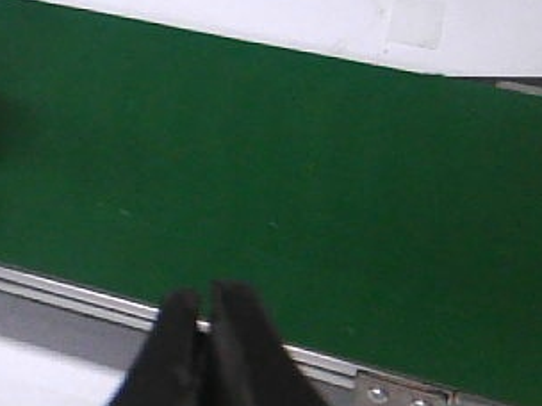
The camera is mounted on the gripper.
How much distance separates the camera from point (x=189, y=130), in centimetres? I'd say 38.7 cm.
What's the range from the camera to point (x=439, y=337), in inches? It's about 13.1 in away.
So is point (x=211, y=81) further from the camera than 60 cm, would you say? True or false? False.
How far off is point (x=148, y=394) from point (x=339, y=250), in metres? It comes to 0.270 m.
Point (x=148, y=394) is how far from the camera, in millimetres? Approximately 87 mm.
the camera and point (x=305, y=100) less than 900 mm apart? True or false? True.
